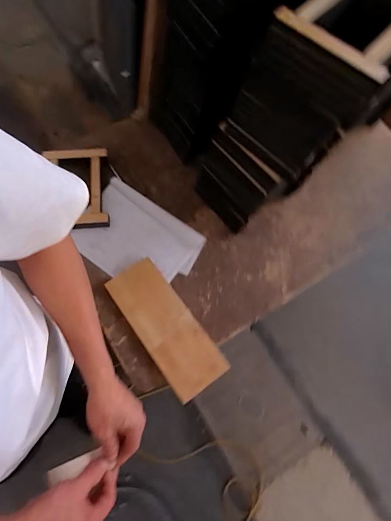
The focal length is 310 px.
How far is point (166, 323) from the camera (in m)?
0.71
